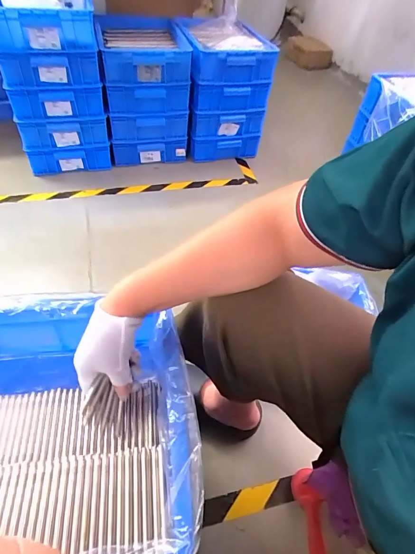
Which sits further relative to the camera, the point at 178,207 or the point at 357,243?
the point at 178,207

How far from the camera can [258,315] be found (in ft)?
1.37

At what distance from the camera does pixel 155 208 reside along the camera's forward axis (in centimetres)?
122.2

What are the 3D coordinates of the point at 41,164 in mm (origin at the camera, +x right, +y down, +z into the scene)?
(-577, -390, 1232)

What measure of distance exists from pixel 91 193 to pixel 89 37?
0.46 m

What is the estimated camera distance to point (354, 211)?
27.6cm

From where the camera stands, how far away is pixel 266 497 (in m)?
0.69

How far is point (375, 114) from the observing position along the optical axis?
1023mm

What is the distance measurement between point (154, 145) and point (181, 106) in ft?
0.55

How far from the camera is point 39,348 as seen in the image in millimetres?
507

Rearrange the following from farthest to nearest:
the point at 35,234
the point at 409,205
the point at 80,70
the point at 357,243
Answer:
the point at 35,234
the point at 80,70
the point at 357,243
the point at 409,205

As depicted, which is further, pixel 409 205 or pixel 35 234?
pixel 35 234

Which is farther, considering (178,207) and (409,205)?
(178,207)

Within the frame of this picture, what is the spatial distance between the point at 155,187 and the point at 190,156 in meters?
0.24

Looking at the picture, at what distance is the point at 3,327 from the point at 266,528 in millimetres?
591

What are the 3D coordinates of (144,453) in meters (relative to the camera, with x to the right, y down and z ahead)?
(-0.067, 0.187, 0.376)

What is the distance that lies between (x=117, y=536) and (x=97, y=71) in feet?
3.77

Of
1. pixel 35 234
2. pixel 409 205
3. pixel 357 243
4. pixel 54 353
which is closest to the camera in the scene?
pixel 409 205

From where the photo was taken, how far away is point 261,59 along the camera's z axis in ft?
4.00

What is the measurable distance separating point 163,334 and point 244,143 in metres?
1.21

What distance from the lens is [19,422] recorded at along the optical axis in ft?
1.41

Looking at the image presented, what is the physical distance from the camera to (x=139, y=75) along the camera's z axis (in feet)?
3.73

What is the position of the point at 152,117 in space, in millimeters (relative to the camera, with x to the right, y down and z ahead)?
(-195, -560, 1246)
